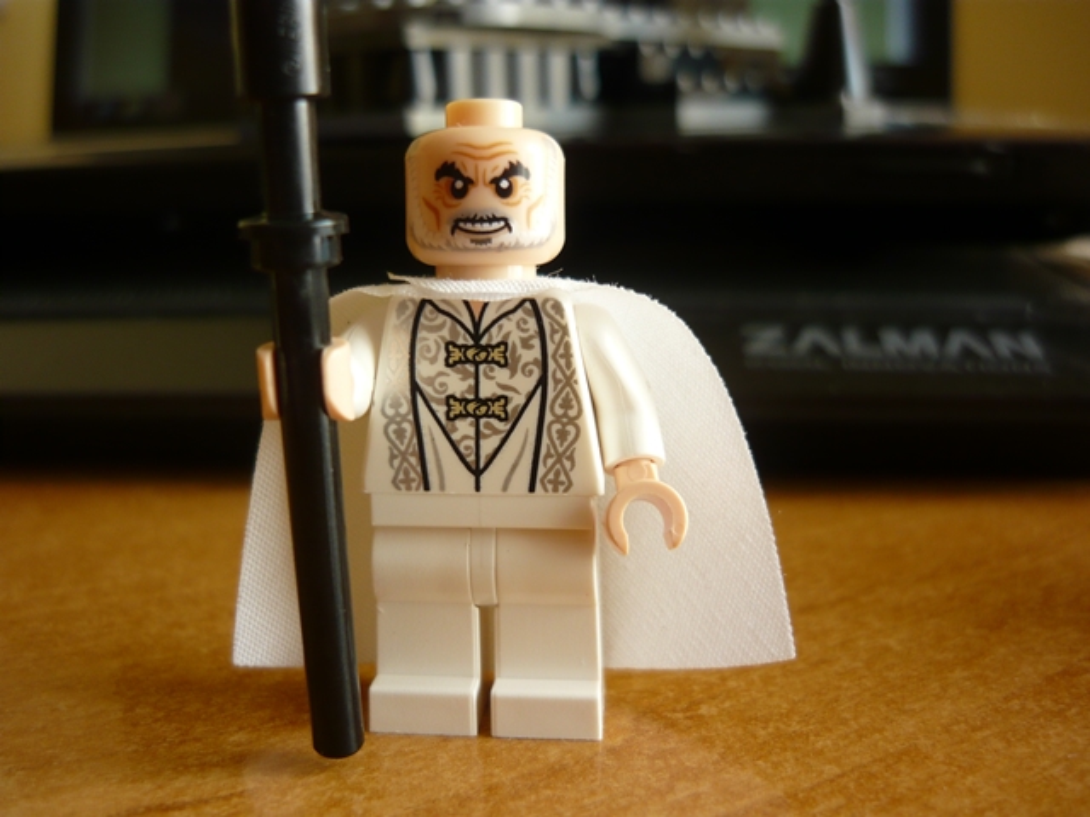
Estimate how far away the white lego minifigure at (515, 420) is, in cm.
6.7
